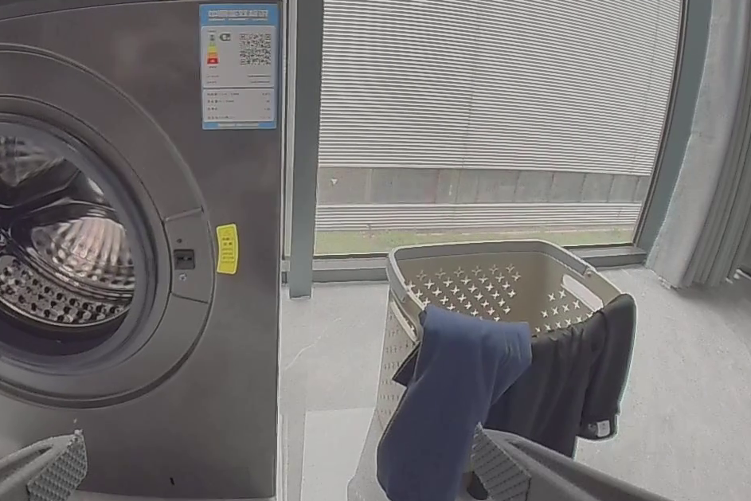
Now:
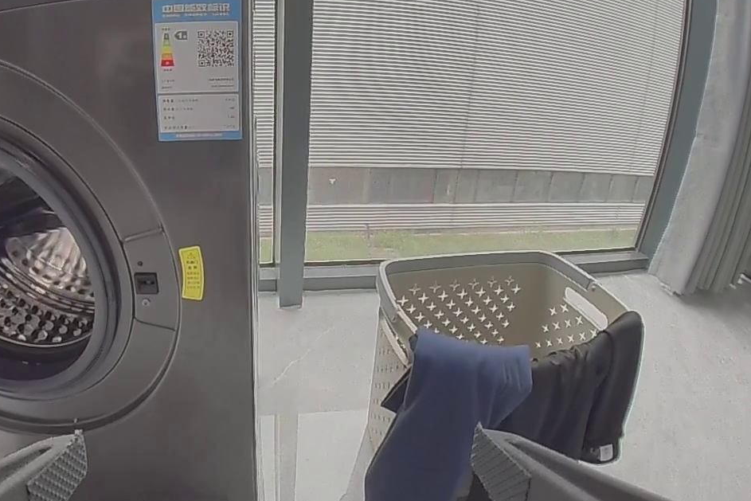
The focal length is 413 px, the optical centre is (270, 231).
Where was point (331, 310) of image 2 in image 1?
[340, 300]
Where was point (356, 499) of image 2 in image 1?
[366, 474]
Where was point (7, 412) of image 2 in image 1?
[38, 389]
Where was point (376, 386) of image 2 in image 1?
[385, 367]
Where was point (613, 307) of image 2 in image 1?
[609, 291]
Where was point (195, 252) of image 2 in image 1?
[231, 230]
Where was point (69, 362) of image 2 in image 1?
[104, 338]
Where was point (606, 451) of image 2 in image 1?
[603, 427]
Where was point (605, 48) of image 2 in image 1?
[602, 49]
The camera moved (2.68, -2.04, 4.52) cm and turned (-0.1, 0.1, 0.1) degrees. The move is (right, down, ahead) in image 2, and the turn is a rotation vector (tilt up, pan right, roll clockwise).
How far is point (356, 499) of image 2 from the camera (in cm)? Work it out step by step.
Same point in image 1: (366, 474)
Lens distortion: too large to triangulate
Depth: about 61.9 cm
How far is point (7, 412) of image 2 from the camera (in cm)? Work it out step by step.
Same point in image 1: (38, 389)
Lens distortion: too large to triangulate
Depth: about 46.2 cm
